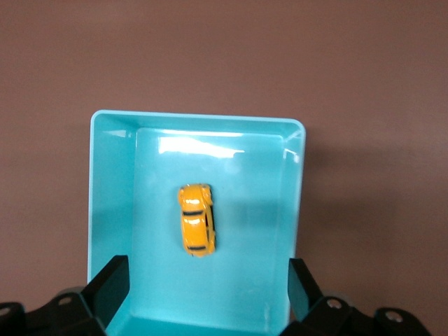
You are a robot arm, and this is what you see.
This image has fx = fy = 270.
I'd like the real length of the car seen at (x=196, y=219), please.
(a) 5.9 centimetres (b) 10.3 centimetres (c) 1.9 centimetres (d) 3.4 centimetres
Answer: (b) 10.3 centimetres
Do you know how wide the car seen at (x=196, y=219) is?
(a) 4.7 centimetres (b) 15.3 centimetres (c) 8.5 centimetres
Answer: (a) 4.7 centimetres
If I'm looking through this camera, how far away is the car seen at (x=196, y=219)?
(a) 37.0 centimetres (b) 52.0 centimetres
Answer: (a) 37.0 centimetres
